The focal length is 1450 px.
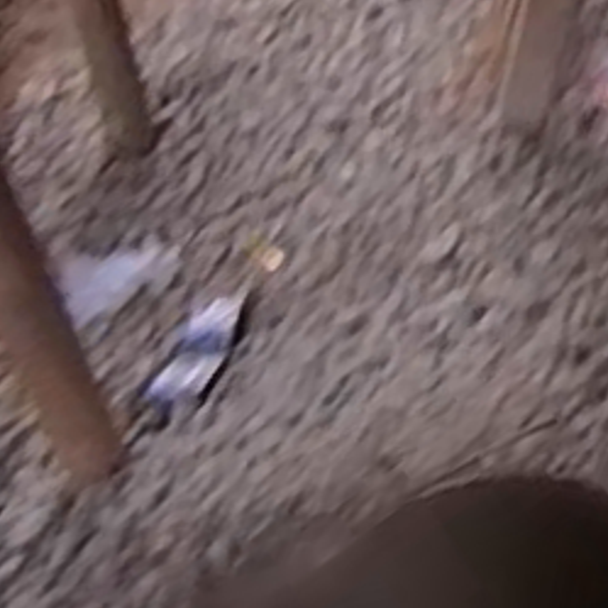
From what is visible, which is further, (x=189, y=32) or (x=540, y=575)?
(x=189, y=32)

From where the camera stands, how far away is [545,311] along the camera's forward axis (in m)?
1.832

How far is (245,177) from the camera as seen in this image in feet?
7.035

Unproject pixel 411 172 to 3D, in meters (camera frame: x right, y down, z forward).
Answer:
(0.157, -0.193, 2.106)

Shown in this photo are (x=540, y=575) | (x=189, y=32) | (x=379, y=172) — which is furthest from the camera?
(x=189, y=32)

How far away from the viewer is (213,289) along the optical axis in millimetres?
2002

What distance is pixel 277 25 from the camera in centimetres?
237.3

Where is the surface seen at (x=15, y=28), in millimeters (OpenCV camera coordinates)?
(-452, -436, 2343)

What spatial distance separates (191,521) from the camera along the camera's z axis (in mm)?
1590

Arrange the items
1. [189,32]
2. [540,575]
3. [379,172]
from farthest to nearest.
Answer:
[189,32] > [379,172] > [540,575]

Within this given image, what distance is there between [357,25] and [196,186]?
43.4cm

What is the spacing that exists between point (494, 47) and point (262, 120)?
1.247 feet

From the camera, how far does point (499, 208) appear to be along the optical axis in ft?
6.620

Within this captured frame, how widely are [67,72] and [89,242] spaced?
350 mm

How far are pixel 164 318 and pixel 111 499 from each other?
367mm

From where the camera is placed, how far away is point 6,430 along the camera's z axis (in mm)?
1929

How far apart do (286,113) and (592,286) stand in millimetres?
616

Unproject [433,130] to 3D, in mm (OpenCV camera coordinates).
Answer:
(195, -261, 2170)

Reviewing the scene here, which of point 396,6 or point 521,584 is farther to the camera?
point 396,6

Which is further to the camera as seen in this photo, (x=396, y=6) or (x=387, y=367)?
(x=396, y=6)

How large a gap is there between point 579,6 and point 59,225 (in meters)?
0.886

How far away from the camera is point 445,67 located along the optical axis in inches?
88.74

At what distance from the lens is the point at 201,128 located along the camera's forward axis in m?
2.211
